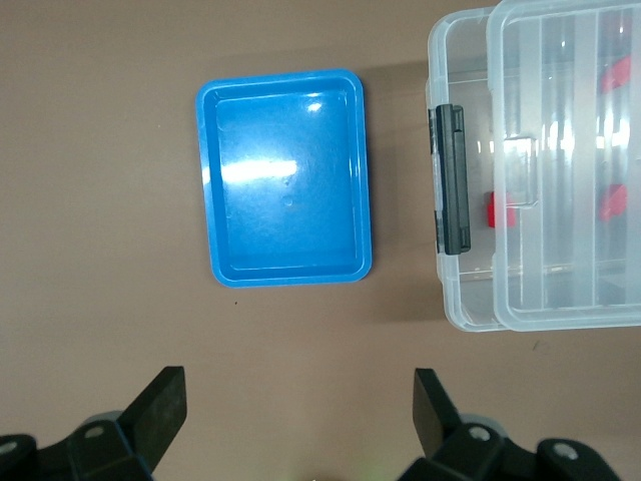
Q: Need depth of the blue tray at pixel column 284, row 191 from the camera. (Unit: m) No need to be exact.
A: 0.65
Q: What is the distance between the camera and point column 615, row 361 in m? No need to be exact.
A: 0.66
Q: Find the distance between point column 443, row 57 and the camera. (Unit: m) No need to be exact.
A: 0.45
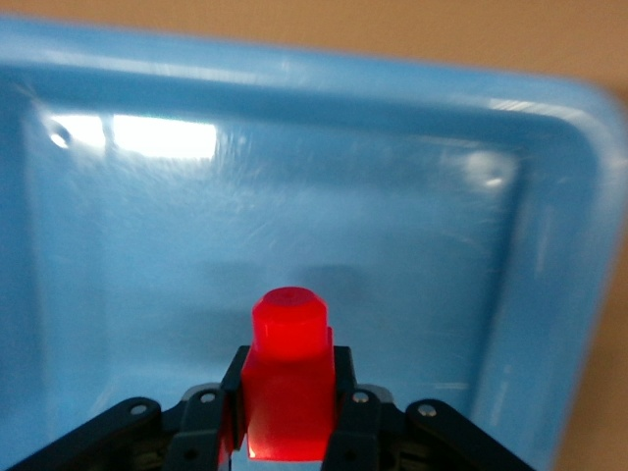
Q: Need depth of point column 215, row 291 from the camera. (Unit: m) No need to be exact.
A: 0.18
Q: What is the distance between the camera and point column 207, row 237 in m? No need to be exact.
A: 0.18
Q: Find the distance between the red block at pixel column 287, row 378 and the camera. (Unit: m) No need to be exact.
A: 0.12
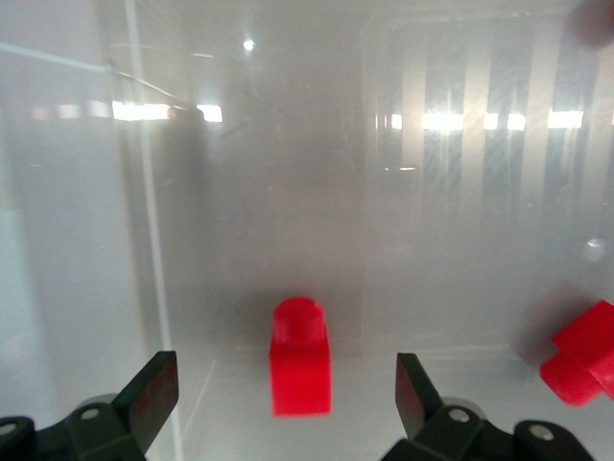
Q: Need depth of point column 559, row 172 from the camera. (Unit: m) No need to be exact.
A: 0.20
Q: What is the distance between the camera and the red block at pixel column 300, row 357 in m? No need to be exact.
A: 0.18
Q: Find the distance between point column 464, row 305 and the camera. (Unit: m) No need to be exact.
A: 0.22
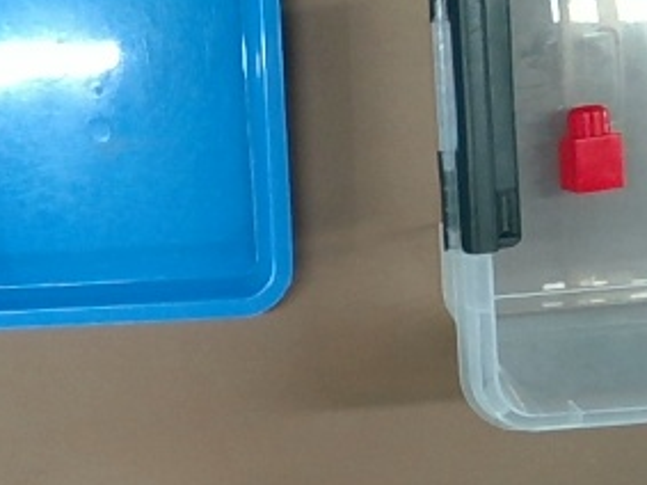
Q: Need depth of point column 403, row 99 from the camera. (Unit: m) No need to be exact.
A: 0.65
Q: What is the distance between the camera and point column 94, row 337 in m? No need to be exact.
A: 0.65
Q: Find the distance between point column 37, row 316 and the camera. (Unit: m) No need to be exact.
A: 0.62
